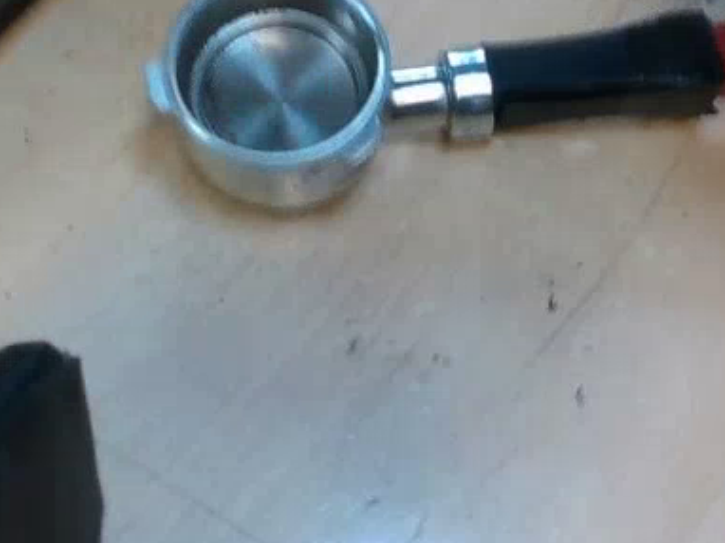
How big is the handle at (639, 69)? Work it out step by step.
Actual size: about 7.0 cm
Endpoints: (492, 91), (721, 58)
Apparent size = sqrt((721 - 492)^2 + (91 - 58)^2) = 231 px
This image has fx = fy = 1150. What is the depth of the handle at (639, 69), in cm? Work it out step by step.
Depth = focal length * actual size / apparent size = 1150 * 7.0 / 231 = 34.8 cm
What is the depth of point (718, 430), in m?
0.314
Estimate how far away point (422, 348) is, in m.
0.312
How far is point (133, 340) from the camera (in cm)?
30.1
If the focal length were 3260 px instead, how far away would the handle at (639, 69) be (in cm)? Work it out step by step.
Depth = focal length * actual size / apparent size = 3260 * 7.0 / 231 = 98.8 cm
